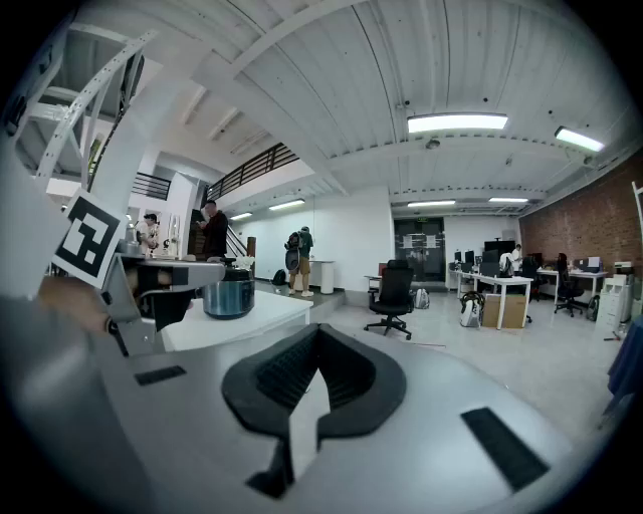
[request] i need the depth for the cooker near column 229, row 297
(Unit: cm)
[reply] 60cm
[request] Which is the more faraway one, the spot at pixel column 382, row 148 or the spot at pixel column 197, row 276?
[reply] The spot at pixel column 382, row 148
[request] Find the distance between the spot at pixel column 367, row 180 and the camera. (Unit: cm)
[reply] 318cm
